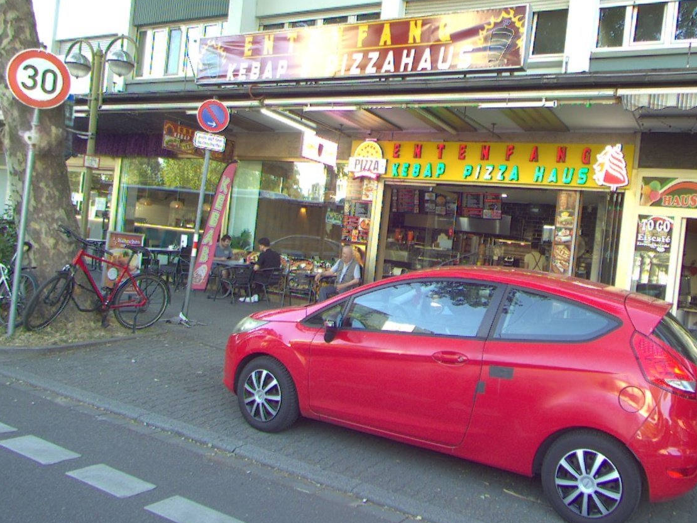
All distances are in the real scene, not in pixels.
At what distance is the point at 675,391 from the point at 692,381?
4.4 inches

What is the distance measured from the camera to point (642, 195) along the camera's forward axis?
8.74m

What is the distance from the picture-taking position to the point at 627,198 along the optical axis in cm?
887

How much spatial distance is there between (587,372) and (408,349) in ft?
3.92

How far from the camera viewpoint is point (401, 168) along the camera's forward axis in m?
11.0

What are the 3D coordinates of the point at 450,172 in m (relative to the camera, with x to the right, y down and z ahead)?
(1.74, -1.46, 10.43)

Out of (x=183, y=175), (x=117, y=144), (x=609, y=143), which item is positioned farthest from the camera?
(x=183, y=175)

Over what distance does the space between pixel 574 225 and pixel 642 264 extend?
1165 millimetres

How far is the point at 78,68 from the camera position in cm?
1096

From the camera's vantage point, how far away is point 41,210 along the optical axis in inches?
289

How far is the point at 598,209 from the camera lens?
14715 millimetres

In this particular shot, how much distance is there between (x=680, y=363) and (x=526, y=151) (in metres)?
6.61

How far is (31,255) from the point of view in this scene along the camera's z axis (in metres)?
7.55

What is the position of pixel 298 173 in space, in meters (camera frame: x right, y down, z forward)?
(-0.97, -1.68, 12.45)

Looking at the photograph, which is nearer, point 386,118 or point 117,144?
point 386,118

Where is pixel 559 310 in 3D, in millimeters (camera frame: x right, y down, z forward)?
(1364, 301, 3910)

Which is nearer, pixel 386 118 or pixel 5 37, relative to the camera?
pixel 5 37

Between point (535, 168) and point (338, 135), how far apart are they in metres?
3.97

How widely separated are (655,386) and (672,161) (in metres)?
6.14

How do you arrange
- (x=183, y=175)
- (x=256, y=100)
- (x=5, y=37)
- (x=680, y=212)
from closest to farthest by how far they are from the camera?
(x=5, y=37)
(x=680, y=212)
(x=256, y=100)
(x=183, y=175)

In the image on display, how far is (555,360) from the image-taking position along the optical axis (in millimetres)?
3791

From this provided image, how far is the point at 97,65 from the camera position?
10588 mm

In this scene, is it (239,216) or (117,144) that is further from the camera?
(117,144)
